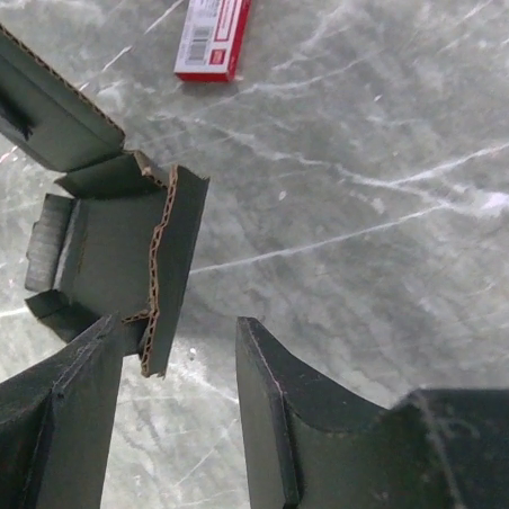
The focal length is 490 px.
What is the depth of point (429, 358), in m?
0.249
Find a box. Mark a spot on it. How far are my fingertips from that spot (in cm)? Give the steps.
Where the fingertips would meet: pixel (179, 329), depth ≈ 14.9 cm
Box: pixel (214, 28), depth ≈ 30.7 cm
Forward = object depth − fingertip depth = 30.7 − 14.9 = 15.8 cm
Right of the fingertips ≈ 1.6 cm
Down from the fingertips ≈ -16.9 cm
Straight-line distance = √(forward² + right² + down²) = √(15.8² + 1.6² + (-16.9)²) = 23.2 cm
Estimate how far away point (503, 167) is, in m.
0.246
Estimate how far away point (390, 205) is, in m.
0.266
